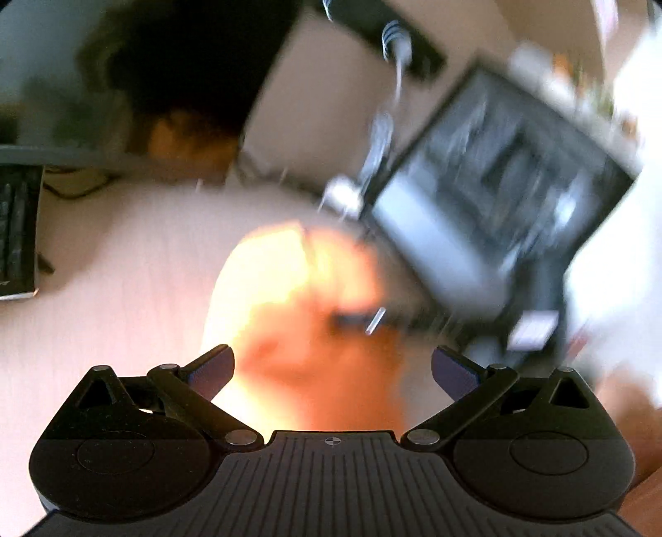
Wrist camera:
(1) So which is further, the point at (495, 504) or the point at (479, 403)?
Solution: the point at (479, 403)
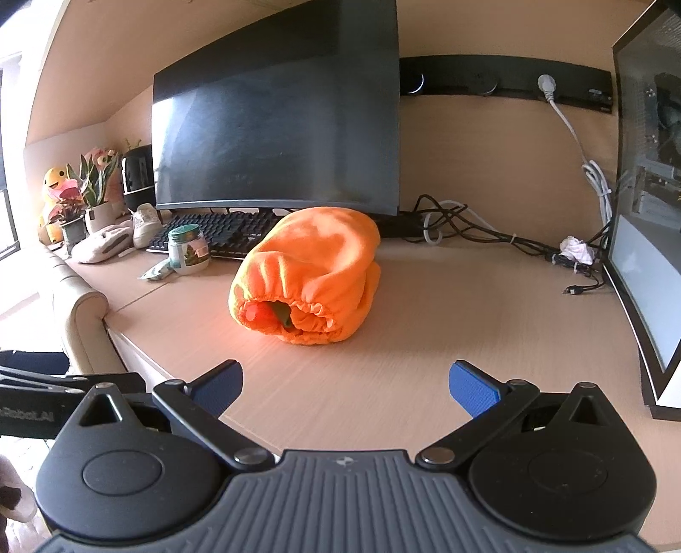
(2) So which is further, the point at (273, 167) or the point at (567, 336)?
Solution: the point at (273, 167)
